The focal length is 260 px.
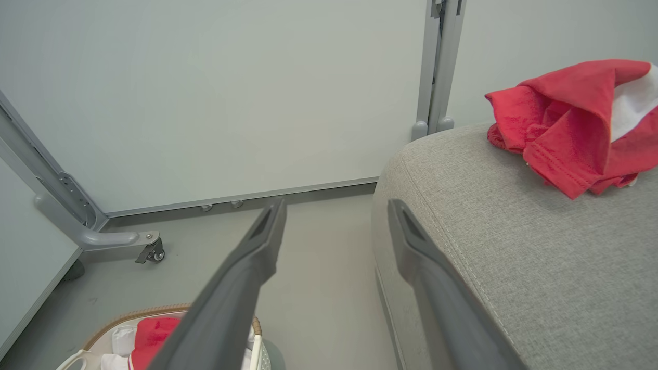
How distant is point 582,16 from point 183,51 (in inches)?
33.73

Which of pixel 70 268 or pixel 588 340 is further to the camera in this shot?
pixel 70 268

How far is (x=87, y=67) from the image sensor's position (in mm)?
510

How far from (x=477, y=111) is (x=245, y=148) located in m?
0.603

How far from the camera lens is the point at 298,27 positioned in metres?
0.508

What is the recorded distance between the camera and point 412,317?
27.3 cm

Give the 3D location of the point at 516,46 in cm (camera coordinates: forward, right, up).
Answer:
(55.6, 41.9, 31.0)

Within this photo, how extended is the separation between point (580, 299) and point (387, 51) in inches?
20.84

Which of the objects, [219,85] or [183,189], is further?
[183,189]

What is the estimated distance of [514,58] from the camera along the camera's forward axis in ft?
1.871

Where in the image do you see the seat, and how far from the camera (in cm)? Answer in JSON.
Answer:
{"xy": [514, 248], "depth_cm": 21.2}

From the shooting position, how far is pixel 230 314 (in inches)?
2.49

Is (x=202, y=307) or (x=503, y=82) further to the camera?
(x=503, y=82)

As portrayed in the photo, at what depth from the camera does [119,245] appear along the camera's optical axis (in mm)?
645

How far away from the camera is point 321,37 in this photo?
1.713 ft

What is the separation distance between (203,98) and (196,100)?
1.8 centimetres

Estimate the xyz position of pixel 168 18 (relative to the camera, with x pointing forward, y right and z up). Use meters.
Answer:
(0.477, -0.310, 0.322)

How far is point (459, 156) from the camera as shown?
31.8 centimetres

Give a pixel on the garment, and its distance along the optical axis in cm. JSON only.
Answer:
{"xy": [567, 117], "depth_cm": 21.6}
